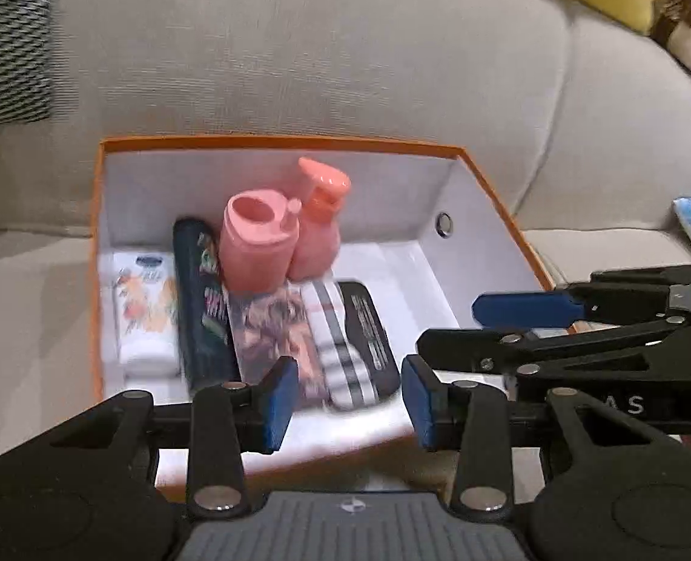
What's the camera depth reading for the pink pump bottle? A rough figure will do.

Close to 34cm.

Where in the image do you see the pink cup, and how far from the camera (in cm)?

<255, 247>, 31cm

